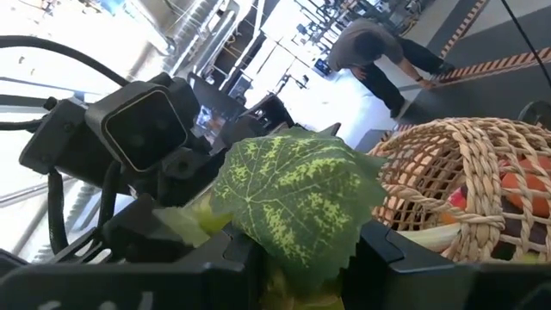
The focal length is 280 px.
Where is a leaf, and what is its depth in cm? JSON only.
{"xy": [293, 194], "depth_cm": 7.0}
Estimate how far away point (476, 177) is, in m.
0.284
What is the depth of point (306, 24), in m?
4.881
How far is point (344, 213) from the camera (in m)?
0.066
